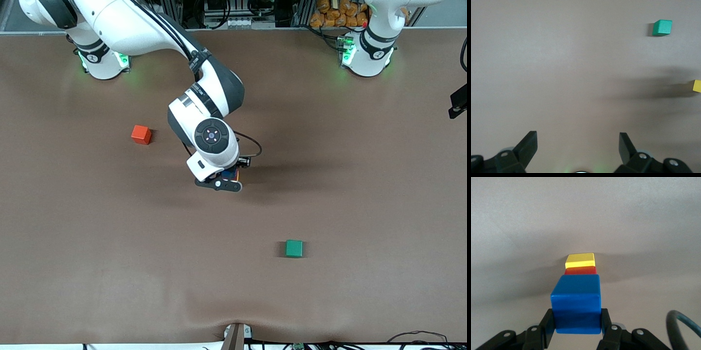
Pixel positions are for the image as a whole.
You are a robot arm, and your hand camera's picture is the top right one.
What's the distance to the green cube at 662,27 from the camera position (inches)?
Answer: 21.0 in or so.
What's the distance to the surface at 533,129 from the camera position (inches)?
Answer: 26.3 in or so.
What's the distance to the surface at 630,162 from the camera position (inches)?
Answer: 4.1 in or so.
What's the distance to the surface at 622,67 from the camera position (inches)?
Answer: 24.0 in or so.
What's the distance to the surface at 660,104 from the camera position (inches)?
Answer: 25.0 in or so.
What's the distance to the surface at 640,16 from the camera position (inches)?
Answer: 22.4 in or so.
